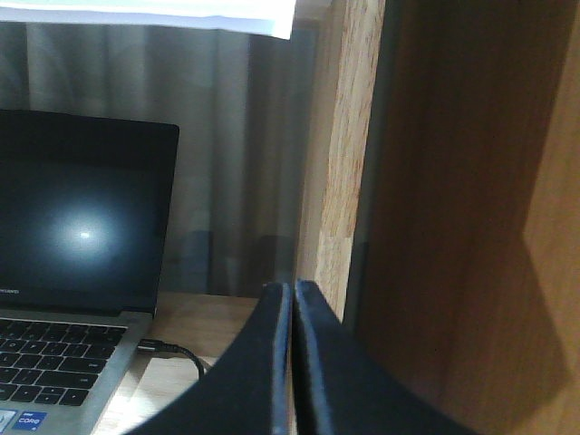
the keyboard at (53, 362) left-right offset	Left by 0.20 m
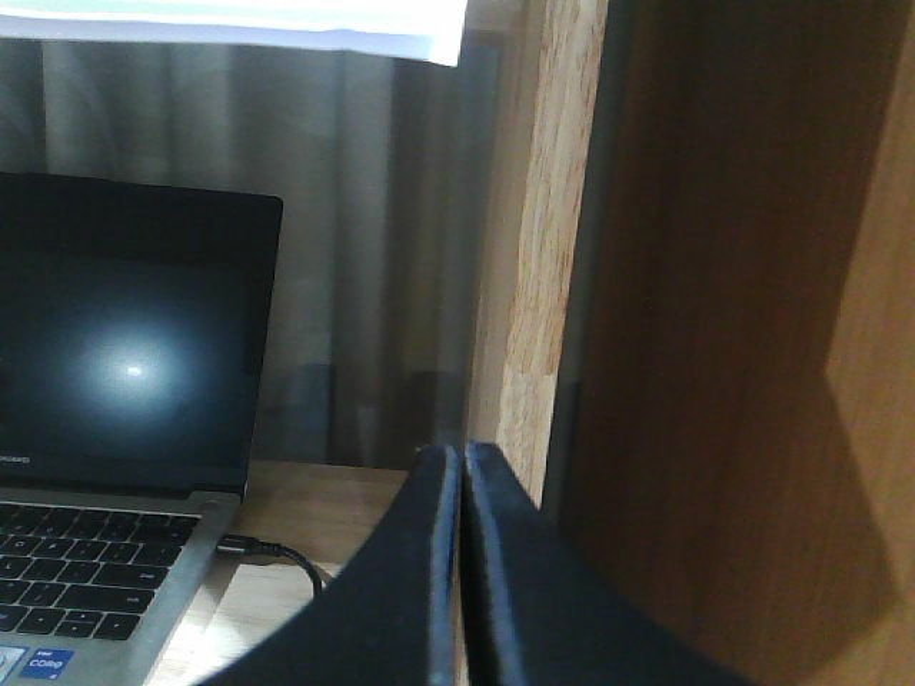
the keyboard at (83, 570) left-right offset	Left by 0.20 m
